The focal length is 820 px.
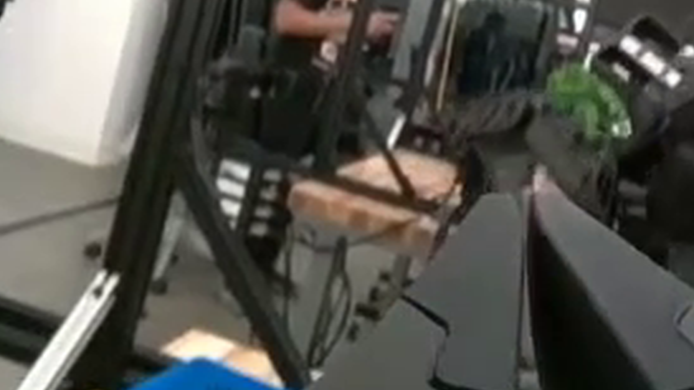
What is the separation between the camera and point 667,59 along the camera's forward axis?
1.672 feet

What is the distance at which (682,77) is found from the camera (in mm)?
502

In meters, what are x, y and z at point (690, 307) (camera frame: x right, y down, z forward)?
(0.031, 0.010, 0.071)

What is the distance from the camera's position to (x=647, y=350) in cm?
6.5

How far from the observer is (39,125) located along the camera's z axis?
4.176 metres

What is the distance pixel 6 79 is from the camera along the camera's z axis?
4184mm

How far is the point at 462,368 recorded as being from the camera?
6.4cm

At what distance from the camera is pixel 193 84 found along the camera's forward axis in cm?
77.8

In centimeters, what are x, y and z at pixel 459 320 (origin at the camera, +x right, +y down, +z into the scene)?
(1.0, 1.1, 7.2)

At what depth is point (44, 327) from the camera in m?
0.923

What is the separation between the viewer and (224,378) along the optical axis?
31.45 inches
